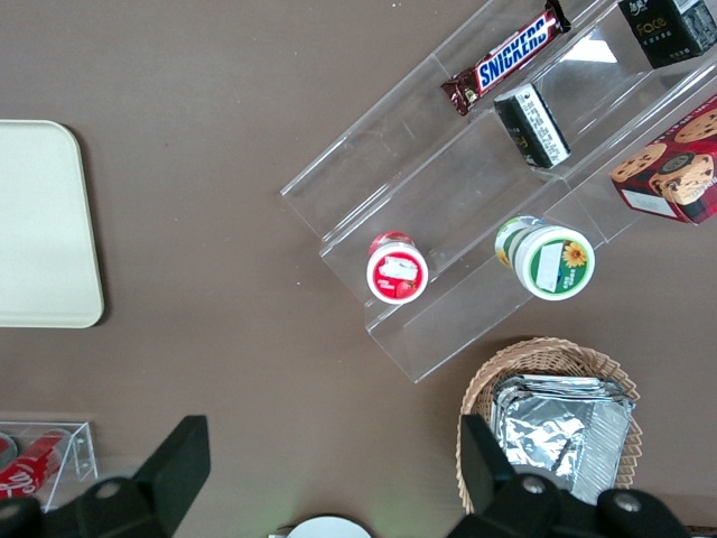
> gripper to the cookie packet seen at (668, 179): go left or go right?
right
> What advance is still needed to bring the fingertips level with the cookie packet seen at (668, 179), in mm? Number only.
169
